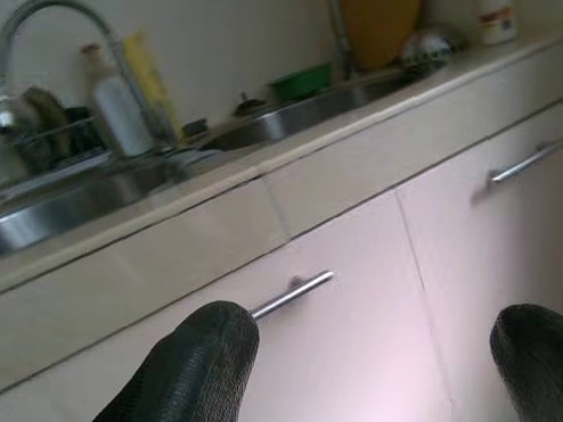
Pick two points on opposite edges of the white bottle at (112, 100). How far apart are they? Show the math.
True size ≈ 7.3 cm
Edge pixels: (94, 110), (131, 91)
Size in the image = √((131 - 94)² + (110 - 91)²) = 42 px
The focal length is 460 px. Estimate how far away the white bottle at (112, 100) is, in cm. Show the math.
Depth = focal length · true size / size in the image = 460 · 7.3 / 42 = 80.0 cm
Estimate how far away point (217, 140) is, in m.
0.835
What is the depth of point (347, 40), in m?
0.960
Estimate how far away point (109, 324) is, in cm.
38.8
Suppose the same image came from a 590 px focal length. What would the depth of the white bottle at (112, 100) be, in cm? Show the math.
Depth = focal length · true size / size in the image = 590 · 7.3 / 42 = 102.5 cm
